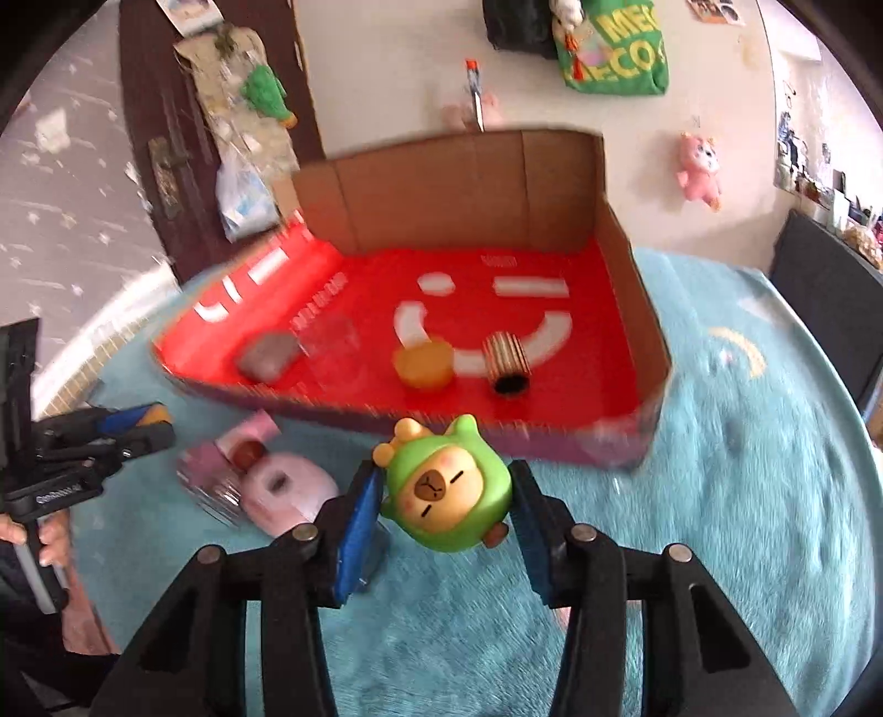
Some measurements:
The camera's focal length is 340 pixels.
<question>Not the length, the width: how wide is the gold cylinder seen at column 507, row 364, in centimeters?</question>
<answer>The gold cylinder seen at column 507, row 364: about 2.3 centimeters.</answer>
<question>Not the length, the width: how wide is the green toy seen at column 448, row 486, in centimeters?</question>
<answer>The green toy seen at column 448, row 486: about 3.8 centimeters.</answer>
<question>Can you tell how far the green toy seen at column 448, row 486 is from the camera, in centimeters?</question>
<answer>9.4 centimeters from the camera.</answer>
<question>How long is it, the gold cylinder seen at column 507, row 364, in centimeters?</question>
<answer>It's about 3.9 centimeters long.</answer>
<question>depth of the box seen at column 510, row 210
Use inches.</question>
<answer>It's about 12.1 inches away.</answer>
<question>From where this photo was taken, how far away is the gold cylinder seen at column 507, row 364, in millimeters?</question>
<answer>Roughly 179 millimeters.</answer>
